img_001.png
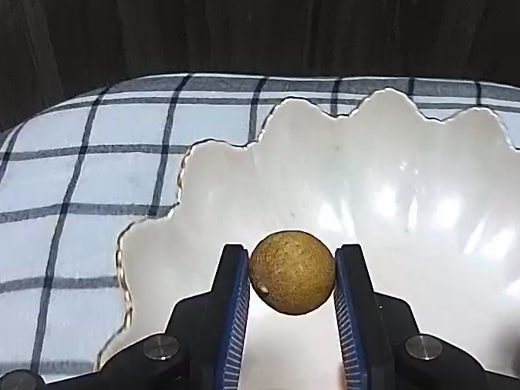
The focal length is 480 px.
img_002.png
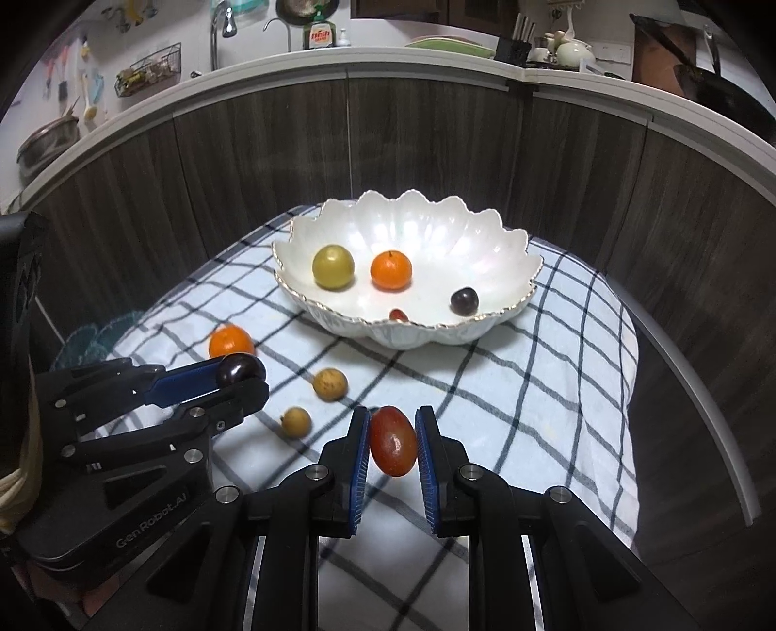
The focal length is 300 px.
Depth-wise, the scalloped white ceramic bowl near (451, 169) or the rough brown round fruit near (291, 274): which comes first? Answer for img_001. The rough brown round fruit is in front.
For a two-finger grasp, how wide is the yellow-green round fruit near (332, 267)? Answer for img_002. roughly 4.6cm
